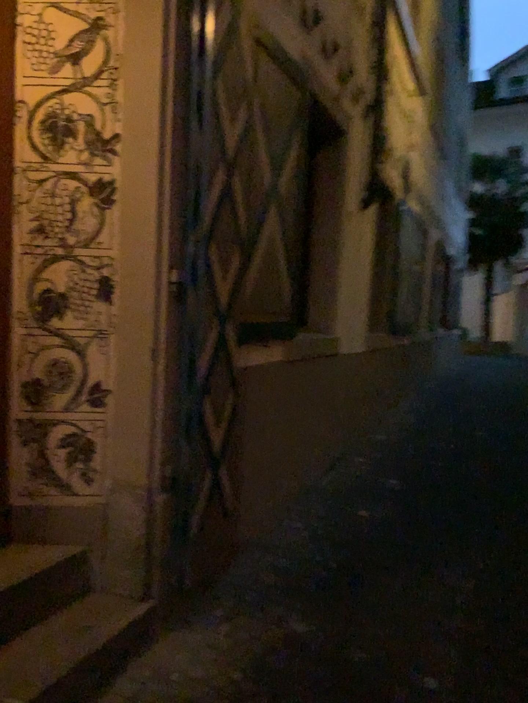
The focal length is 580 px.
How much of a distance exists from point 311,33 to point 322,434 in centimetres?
264

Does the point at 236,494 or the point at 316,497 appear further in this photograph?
the point at 316,497

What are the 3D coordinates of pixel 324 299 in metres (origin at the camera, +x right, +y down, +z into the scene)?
(0.48, -0.34, 4.50)

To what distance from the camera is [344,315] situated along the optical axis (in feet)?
15.2

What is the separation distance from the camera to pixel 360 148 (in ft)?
14.8

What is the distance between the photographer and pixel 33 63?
85.4 inches

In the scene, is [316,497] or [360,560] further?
[316,497]

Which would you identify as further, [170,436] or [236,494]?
[236,494]

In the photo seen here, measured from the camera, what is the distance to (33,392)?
7.35ft

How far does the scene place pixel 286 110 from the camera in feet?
10.1

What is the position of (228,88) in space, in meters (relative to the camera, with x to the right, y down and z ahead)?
(-0.13, -0.99, 2.25)

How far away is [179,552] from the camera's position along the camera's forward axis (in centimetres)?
229

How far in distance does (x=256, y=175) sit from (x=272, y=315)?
78cm

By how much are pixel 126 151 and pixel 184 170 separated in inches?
8.8

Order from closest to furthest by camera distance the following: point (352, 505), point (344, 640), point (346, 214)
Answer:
point (344, 640)
point (352, 505)
point (346, 214)

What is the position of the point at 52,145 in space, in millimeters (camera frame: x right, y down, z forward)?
(-790, -745, 2184)

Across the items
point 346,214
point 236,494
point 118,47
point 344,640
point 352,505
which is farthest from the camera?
point 346,214

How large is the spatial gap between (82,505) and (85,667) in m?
0.59

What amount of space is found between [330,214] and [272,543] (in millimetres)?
2488

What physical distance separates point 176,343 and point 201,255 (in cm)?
35

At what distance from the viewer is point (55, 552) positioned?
216cm

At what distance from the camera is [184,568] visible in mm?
2307

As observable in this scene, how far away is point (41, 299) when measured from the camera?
2221 mm
